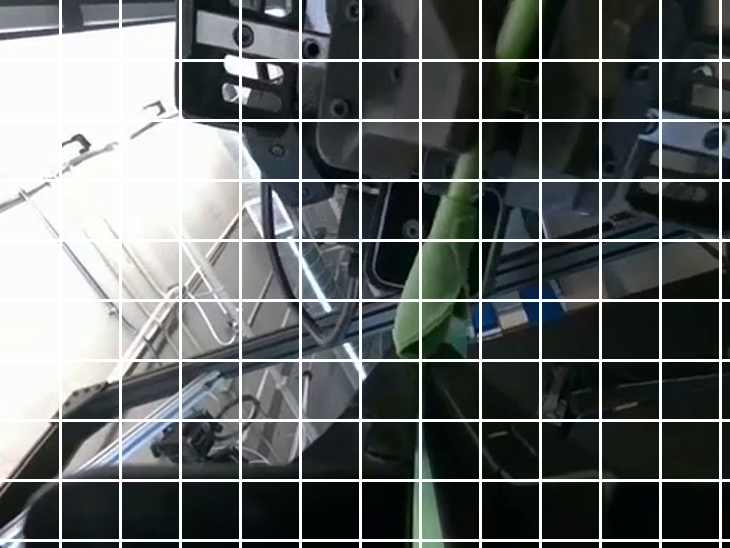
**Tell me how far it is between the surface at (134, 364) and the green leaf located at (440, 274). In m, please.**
2.90 m.

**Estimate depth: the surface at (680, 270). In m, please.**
2.97 m.

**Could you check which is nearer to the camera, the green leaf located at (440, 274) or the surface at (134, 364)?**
The green leaf located at (440, 274).

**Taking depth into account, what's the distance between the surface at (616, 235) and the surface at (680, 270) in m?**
2.97 m.

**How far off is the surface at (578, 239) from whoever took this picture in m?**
0.54 m.

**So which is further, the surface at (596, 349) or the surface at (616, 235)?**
The surface at (596, 349).

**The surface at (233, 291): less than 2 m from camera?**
No.

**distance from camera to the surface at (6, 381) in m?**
2.03 m.

